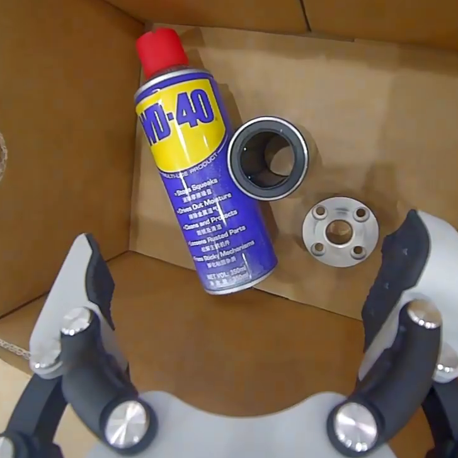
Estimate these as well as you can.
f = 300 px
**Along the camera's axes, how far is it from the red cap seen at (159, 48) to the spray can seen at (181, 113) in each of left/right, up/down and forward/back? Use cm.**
1.6cm to the right, 4.4cm down, 0.3cm back

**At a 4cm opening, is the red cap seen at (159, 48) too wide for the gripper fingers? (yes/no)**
no

